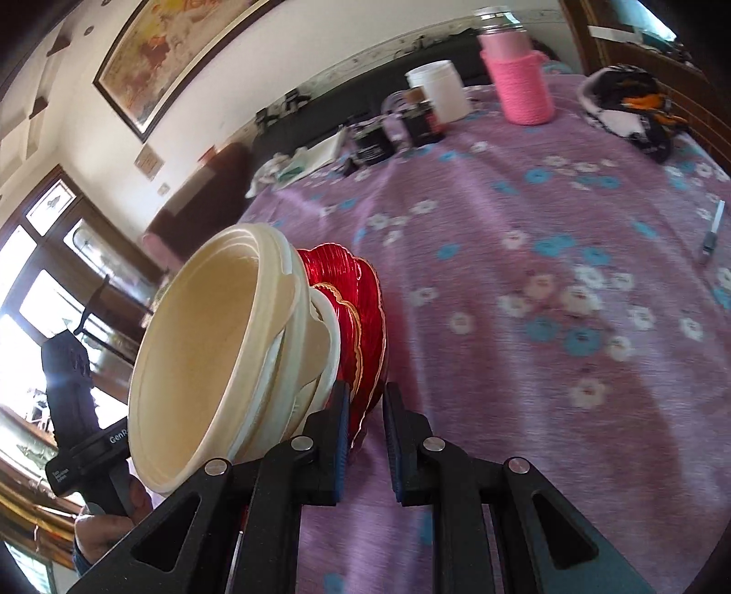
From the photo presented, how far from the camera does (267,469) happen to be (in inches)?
2.58

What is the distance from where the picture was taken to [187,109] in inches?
52.29

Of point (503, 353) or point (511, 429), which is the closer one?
point (511, 429)

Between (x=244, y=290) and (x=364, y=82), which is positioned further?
(x=364, y=82)

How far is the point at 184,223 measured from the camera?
1208mm

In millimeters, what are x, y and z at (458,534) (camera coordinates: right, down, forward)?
(21, 47, 44)

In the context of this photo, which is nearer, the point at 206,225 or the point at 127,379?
the point at 206,225

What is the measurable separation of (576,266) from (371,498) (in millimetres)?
202

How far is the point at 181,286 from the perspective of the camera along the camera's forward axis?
188 mm

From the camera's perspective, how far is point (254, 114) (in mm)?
1424

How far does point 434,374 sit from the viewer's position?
16.9 centimetres

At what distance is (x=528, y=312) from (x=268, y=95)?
1.95 metres

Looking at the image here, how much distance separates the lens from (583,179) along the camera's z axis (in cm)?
18.3

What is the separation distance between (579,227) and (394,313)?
0.554 ft

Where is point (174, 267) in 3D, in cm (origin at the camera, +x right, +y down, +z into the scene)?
(-100.3, -25.8, 125.2)

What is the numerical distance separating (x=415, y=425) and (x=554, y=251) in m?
0.17

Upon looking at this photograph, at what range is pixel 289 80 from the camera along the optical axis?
1224 mm
